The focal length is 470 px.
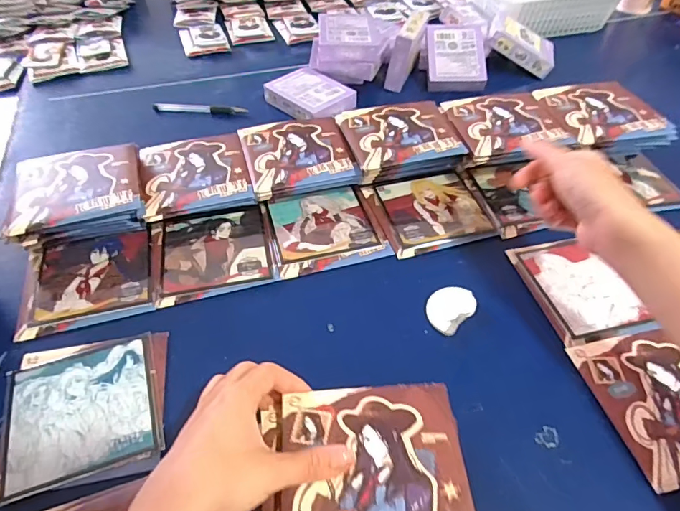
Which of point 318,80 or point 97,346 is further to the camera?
point 318,80

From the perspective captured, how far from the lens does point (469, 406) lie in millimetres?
374

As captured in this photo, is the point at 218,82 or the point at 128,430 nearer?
the point at 128,430

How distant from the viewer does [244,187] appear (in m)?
0.507

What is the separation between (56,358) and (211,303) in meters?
0.134

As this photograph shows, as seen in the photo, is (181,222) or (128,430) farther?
(181,222)

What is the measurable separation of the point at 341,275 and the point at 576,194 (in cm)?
21.8

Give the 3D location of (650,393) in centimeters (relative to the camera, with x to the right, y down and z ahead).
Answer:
(24.8, 11.0, 37.7)

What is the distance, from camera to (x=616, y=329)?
41.8cm

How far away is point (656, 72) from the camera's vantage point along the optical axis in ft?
3.228

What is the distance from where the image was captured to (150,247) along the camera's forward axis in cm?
48.9

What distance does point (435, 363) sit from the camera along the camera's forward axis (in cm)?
39.9

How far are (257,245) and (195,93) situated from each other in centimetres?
36.0

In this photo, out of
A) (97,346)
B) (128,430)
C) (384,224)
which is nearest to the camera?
(128,430)

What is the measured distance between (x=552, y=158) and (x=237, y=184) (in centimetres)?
31.0

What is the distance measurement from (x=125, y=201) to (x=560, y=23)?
0.819 metres

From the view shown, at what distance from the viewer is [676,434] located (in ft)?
1.157

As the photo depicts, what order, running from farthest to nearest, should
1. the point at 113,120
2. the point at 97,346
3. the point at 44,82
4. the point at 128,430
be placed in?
the point at 44,82 > the point at 113,120 > the point at 97,346 > the point at 128,430

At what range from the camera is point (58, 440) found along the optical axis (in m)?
0.351

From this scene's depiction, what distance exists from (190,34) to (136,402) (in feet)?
2.236

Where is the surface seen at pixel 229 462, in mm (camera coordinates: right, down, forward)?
(-62, 116, 265)

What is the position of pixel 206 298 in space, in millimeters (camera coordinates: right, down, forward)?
(-126, 41, 445)

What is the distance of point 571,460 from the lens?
34.8 cm
